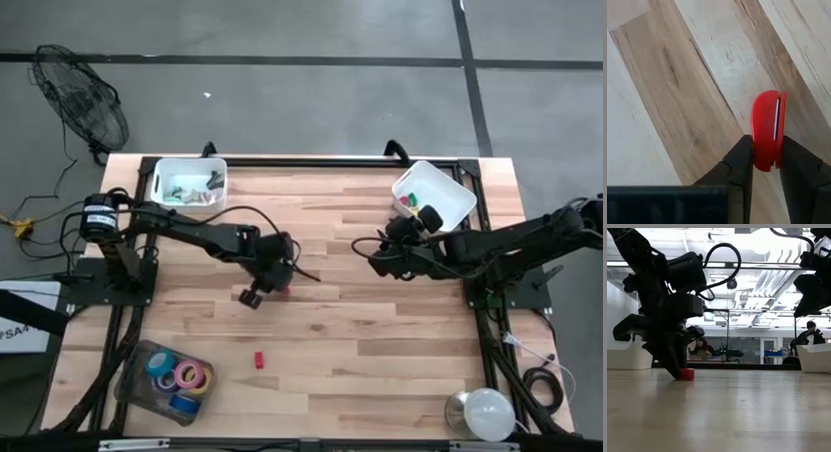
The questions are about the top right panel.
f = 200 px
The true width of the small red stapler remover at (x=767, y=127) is 15 mm.
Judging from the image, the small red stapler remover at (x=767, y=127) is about 41 mm long.
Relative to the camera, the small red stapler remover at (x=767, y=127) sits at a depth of 96 mm.
